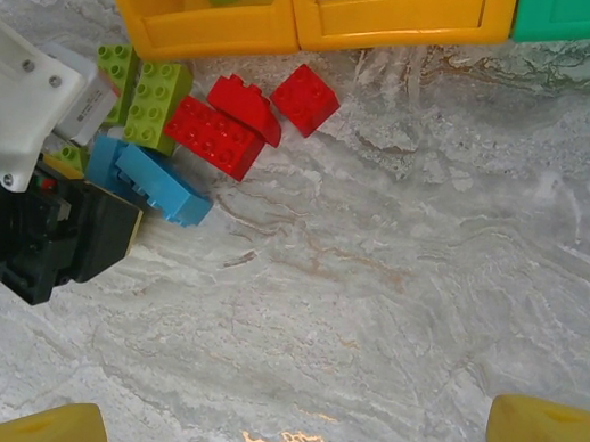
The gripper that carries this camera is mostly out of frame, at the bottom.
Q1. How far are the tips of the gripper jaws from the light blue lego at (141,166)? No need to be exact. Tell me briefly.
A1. Approximately 245 millimetres.

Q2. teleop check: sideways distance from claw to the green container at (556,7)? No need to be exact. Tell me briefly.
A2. 134 millimetres right.

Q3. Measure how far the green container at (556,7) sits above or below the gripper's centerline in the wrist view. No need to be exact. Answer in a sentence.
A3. Moving 89 millimetres up aligns it.

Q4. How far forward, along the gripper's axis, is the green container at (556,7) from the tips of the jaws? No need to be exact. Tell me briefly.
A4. Roughly 184 millimetres.

